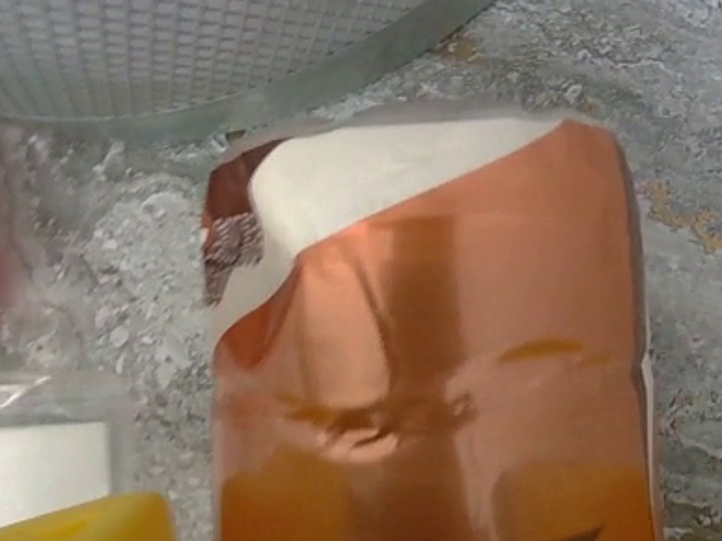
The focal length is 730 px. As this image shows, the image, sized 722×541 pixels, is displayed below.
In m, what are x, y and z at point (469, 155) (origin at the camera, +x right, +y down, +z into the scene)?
(0.011, -0.011, 0.069)

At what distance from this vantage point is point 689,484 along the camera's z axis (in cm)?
11.6

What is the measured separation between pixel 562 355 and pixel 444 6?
0.081 m

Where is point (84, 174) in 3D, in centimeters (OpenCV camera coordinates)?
(-5.7, -2.0, 16.0)

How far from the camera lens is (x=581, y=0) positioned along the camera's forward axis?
13.3 centimetres

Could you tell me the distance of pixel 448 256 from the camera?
0.068m

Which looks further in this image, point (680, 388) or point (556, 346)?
point (680, 388)

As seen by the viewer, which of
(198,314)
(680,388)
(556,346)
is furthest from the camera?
(198,314)

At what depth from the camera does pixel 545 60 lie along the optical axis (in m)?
0.133

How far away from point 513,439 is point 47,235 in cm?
12.4

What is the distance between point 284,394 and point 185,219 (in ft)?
0.278

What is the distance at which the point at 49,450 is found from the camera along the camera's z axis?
0.500 ft

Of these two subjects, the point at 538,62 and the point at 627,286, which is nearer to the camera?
the point at 627,286

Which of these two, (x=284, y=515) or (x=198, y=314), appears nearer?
(x=284, y=515)

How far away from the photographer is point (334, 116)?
0.475 ft

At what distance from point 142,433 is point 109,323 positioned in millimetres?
23

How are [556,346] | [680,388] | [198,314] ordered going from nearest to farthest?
[556,346] → [680,388] → [198,314]

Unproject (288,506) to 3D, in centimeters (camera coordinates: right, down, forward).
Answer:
(-0.7, 2.3, 7.2)

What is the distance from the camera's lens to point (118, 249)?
155 millimetres

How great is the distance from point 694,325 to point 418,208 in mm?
73

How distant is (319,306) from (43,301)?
0.347ft

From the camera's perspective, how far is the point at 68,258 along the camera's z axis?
15.8 centimetres

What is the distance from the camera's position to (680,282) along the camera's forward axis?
12.0cm
